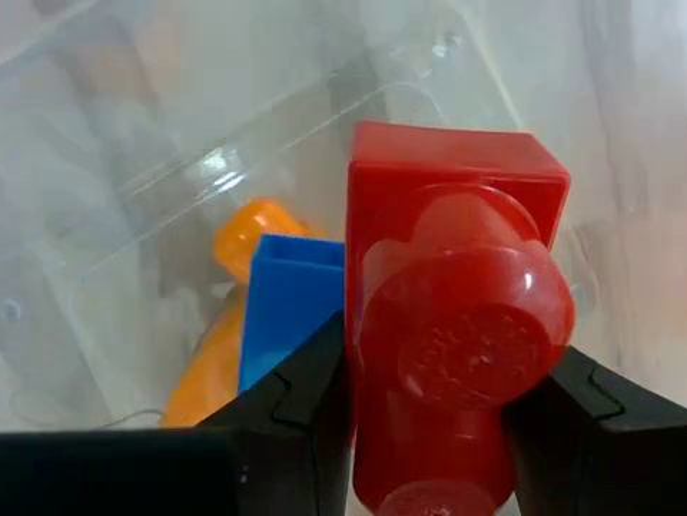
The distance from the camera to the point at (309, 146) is 16.8 cm.
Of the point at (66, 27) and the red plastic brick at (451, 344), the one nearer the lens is the red plastic brick at (451, 344).
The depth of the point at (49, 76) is 15.7 cm.
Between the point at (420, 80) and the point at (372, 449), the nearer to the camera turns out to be the point at (372, 449).
